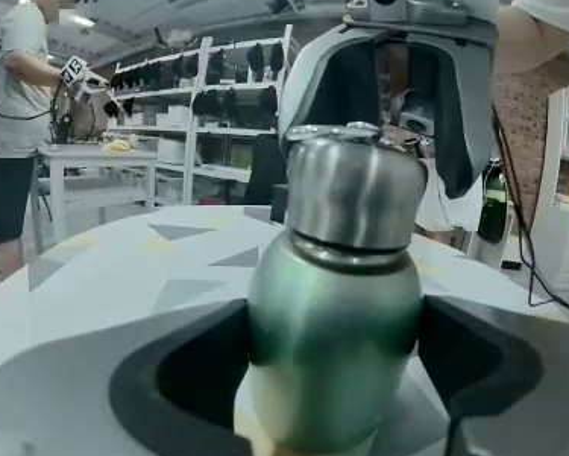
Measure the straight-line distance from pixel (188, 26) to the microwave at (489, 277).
microwave not found
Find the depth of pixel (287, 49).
1.62 meters
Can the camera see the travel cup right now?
yes
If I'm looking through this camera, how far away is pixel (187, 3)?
2.03 meters
